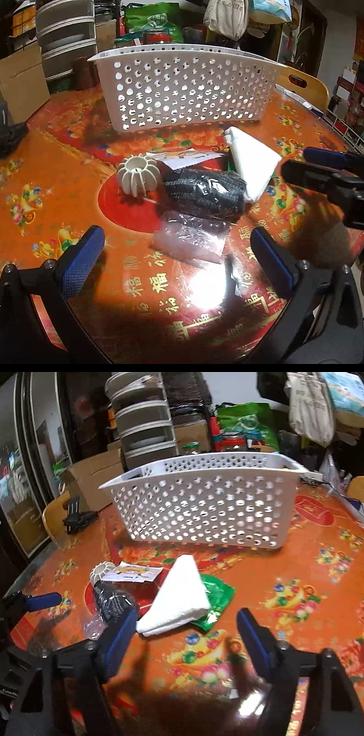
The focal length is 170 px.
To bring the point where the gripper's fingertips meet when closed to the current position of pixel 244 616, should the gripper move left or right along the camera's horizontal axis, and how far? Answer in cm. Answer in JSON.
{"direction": "right", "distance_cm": 3.6}

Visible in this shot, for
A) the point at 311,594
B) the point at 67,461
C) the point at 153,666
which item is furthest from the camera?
the point at 67,461

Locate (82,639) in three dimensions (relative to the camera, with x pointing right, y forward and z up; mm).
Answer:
(-128, 172, -107)

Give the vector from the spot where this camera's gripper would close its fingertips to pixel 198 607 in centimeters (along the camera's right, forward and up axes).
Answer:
(1.0, 1.8, -0.2)

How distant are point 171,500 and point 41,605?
0.222m

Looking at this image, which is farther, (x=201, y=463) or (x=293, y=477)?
(x=201, y=463)

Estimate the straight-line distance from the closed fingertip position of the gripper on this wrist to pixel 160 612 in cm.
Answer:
3.9

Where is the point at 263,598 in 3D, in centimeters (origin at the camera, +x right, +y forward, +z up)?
(9.3, 17.5, -5.0)

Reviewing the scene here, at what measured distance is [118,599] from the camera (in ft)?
0.521

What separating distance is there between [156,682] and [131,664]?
3.4 cm

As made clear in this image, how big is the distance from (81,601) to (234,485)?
266 mm

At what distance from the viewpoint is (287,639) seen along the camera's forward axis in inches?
5.09

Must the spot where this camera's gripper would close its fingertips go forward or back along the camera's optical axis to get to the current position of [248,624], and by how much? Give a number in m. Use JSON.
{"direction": "back", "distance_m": 0.034}

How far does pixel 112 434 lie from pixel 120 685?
147.0 cm

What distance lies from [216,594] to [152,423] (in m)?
0.682

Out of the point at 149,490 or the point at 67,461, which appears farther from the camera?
the point at 67,461

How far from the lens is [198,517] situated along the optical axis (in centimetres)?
22.6

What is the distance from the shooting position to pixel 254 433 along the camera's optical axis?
0.807 metres

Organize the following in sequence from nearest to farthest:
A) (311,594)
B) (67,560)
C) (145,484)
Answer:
(311,594) < (145,484) < (67,560)

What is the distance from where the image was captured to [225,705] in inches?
3.83

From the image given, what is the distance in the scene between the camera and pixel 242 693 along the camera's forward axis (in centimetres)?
10.3

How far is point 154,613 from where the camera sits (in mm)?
157

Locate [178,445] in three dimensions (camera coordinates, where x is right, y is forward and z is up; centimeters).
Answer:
(-2.2, 94.2, 69.2)

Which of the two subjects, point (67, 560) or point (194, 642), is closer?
point (194, 642)

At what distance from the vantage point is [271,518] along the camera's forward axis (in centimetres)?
18.8

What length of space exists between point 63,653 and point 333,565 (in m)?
0.313

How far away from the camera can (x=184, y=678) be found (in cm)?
12.5
